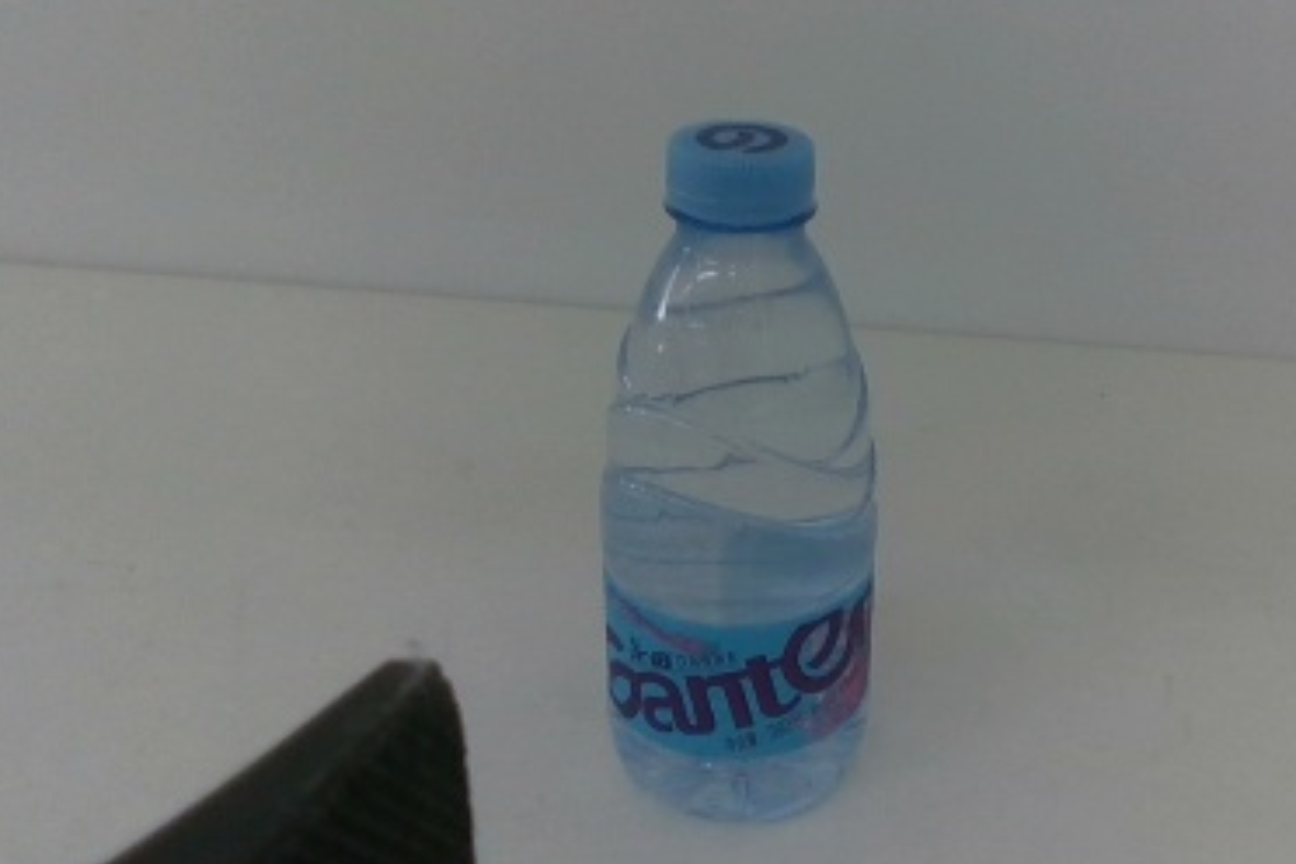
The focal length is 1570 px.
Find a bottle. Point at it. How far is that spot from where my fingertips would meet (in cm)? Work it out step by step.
Where the fingertips would meet: pixel (956, 776), depth ≈ 11.9 cm
Bottle: pixel (740, 447), depth ≈ 33.5 cm
Forward = object depth - fingertip depth = 33.5 - 11.9 = 21.6 cm
Right of the fingertips ≈ -3.4 cm
Down from the fingertips ≈ -1.2 cm
Distance = √(forward² + right² + down²) = √(21.6² + (-3.4)² + (-1.2)²) = 21.9 cm
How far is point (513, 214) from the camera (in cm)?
65.4
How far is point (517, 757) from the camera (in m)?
0.397
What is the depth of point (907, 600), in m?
0.472
